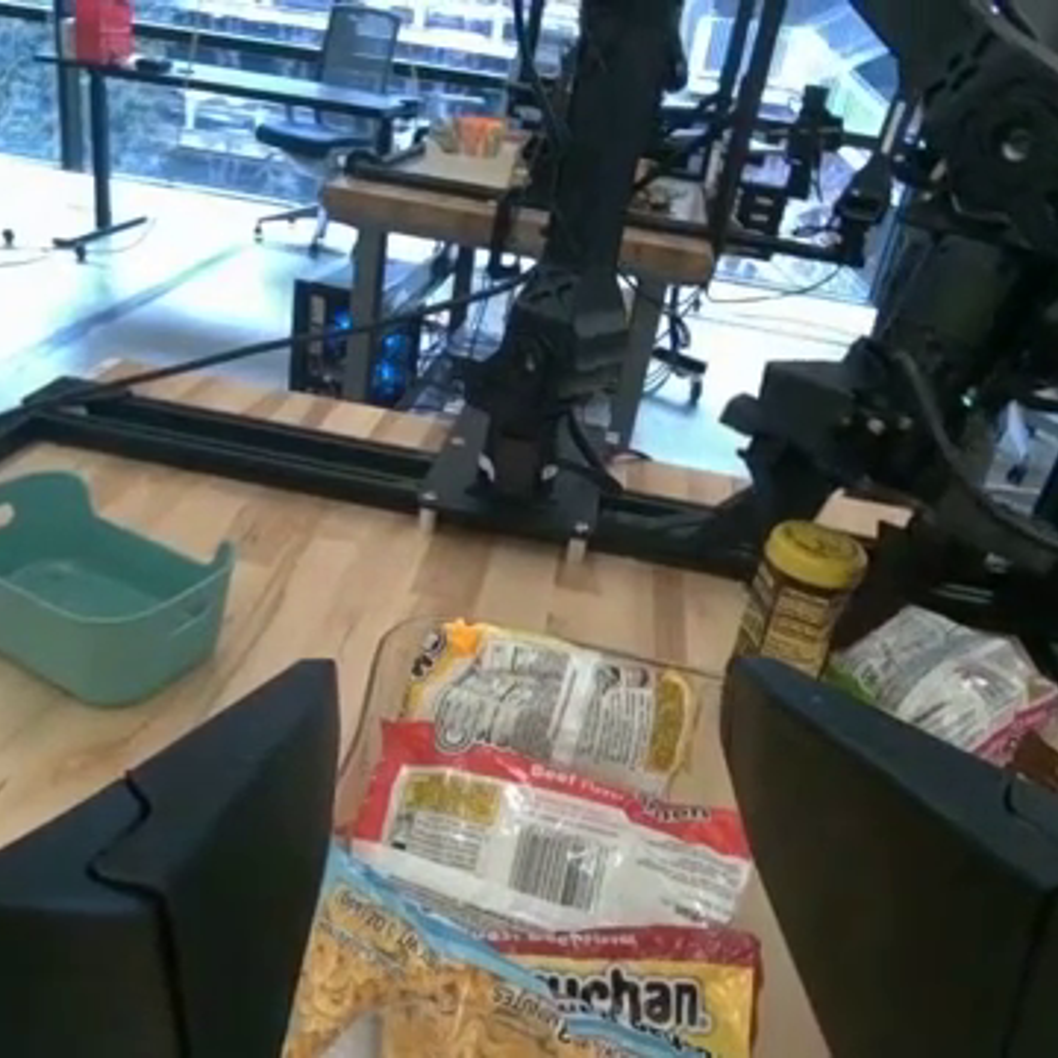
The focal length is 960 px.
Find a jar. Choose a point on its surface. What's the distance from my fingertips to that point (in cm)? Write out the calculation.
Where the fingertips would meet: at (547, 704), depth ≈ 11.0 cm
Jar: at (797, 598), depth ≈ 48.7 cm
Ahead = object depth − fingertip depth = 48.7 − 11.0 = 37.7 cm
Right of the fingertips ≈ 16.3 cm
Down from the fingertips ≈ 1.2 cm
Total distance = √(ahead² + right² + down²) = √(37.7² + 16.3² + 1.2²) = 41.1 cm
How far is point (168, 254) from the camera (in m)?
4.364
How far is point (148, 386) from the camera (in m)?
0.834
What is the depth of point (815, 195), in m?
2.346
